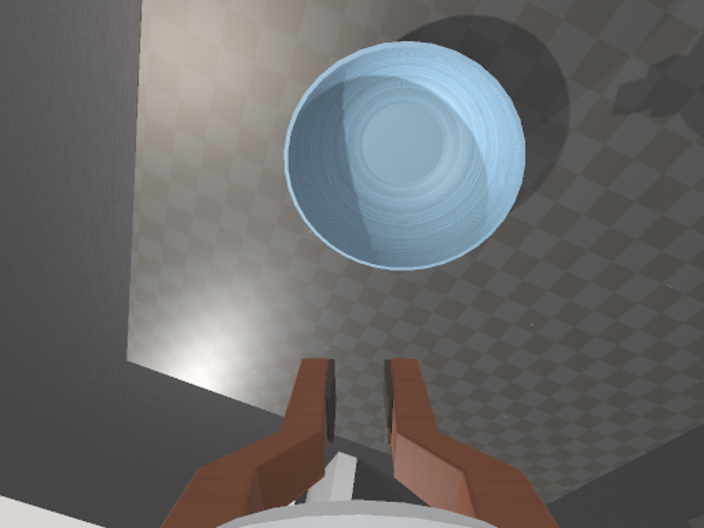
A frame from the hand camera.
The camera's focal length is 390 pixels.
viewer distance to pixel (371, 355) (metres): 0.511
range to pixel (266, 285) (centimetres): 46.4
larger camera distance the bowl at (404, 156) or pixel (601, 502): pixel (601, 502)
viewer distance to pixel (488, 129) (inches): 11.6
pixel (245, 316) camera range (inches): 19.8
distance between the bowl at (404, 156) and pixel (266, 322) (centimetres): 28.3
